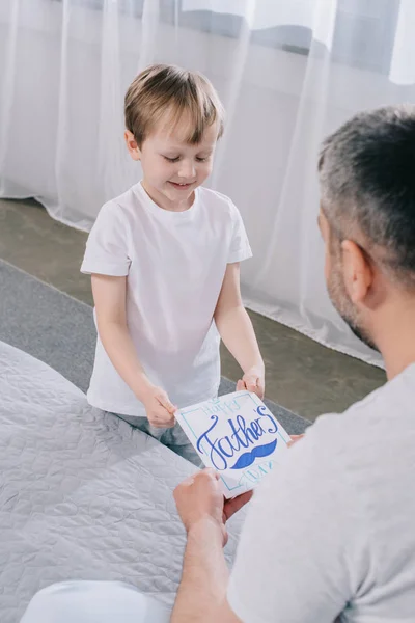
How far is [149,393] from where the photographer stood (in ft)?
4.95

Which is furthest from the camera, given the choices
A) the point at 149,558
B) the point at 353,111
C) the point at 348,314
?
the point at 353,111

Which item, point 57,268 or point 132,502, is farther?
point 57,268

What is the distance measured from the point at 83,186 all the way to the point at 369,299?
2.80 metres

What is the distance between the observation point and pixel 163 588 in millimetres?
1288

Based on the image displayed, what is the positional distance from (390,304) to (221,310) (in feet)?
2.68

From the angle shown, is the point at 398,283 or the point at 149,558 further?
the point at 149,558

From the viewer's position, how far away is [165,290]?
1603 millimetres

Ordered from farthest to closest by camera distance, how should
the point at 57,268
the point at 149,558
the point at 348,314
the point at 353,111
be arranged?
1. the point at 57,268
2. the point at 353,111
3. the point at 149,558
4. the point at 348,314

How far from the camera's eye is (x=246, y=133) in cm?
287

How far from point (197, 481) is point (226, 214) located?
1.85 ft

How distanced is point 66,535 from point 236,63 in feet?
6.18

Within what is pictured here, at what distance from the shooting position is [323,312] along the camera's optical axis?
9.28 feet

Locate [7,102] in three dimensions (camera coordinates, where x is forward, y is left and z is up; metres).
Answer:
(3.66, 0.87, 0.91)

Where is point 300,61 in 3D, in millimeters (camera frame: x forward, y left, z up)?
(2672, -295, 792)

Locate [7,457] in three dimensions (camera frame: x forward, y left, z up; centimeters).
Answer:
(150, 36, -26)

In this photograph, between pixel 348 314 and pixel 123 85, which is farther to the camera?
pixel 123 85

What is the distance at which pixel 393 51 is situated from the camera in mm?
2387

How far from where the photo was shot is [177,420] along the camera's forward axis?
143cm

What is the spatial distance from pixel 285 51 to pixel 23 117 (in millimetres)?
1459

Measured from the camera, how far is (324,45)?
254cm

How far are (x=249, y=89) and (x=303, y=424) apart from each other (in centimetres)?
114

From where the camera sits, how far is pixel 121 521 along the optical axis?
141 cm
